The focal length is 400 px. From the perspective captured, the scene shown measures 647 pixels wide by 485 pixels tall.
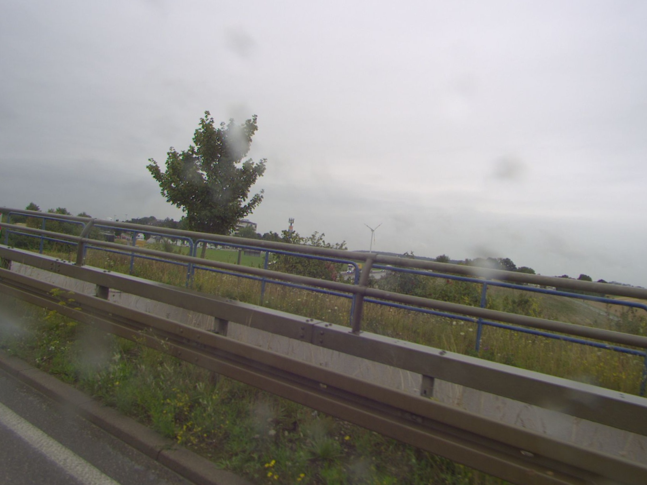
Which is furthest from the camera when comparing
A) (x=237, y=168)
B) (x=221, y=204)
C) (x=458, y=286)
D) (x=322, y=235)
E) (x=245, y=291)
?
(x=237, y=168)

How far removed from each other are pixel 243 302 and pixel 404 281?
4252 mm

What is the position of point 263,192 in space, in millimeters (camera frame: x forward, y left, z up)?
(15764, 2370, 1886)

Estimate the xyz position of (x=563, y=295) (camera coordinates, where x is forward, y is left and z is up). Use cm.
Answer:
(527, -324, -69)

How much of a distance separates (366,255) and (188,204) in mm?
13052

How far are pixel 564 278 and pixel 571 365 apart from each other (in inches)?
175

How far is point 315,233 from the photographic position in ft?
40.4

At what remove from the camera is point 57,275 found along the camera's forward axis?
5367 millimetres

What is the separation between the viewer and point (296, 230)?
1228cm

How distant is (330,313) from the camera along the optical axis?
23.2 ft

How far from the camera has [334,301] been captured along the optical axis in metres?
8.92

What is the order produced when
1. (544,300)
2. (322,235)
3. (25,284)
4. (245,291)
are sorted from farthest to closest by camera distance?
(322,235) → (245,291) → (544,300) → (25,284)

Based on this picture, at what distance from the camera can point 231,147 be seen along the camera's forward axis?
15.7 m

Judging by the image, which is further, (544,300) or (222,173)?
(222,173)

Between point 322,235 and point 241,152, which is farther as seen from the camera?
point 241,152

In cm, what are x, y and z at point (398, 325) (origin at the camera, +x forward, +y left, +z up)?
(674, -128, -137)

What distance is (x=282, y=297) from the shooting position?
758cm

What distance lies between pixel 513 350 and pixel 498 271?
13.7 feet

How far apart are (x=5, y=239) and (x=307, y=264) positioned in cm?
914

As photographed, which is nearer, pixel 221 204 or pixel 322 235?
pixel 322 235

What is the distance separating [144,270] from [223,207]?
18.3 ft

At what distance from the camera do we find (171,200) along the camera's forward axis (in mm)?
15234

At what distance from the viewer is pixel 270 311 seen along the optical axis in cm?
765
